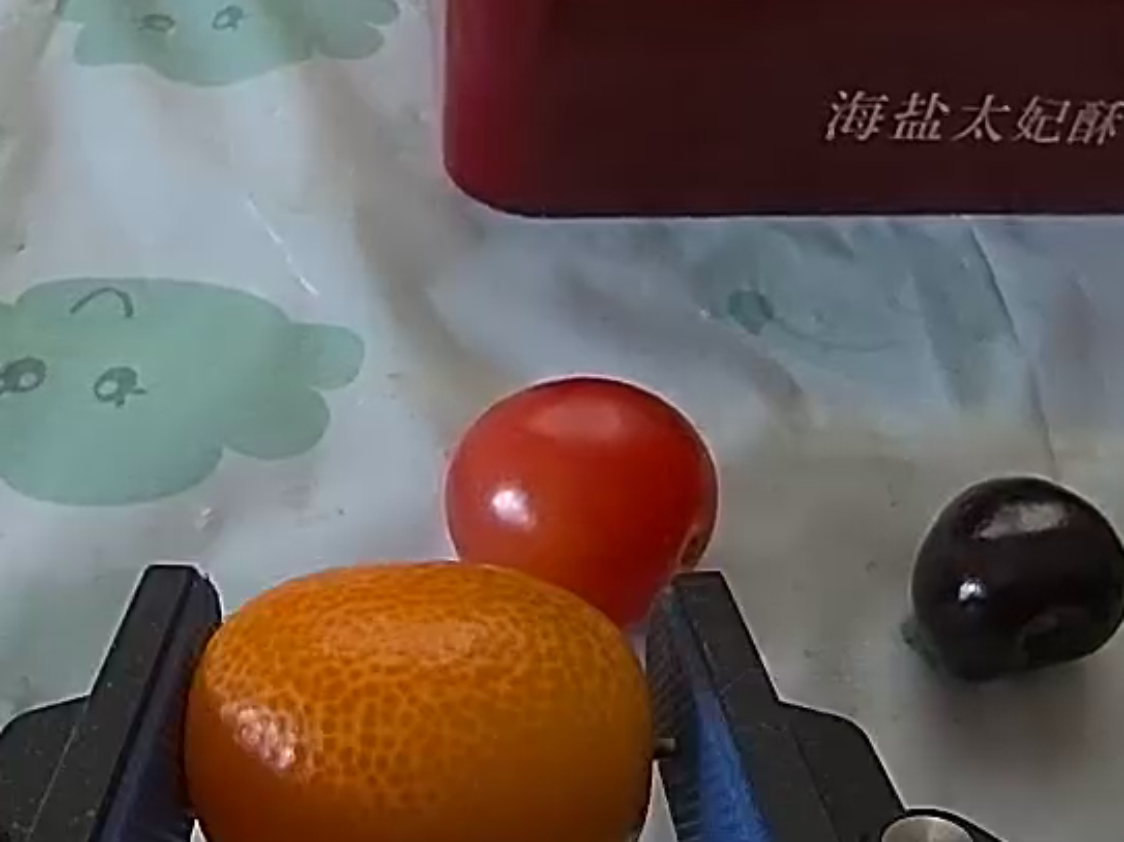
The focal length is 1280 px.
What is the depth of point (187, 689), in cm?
10.5
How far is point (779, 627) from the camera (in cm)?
15.0
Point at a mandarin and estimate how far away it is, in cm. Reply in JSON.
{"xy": [417, 760], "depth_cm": 9.6}
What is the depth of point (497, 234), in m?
0.20
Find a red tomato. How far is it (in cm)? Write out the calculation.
Location: (588, 489)
Opposite edges: (465, 435), (706, 540)
Apparent size = √((706 - 465)² + (540 - 435)²) = 263 px
Real size ≈ 3.0 cm
Distance = focal length · real size / apparent size = 1280 · 3.0 / 263 = 14.6 cm
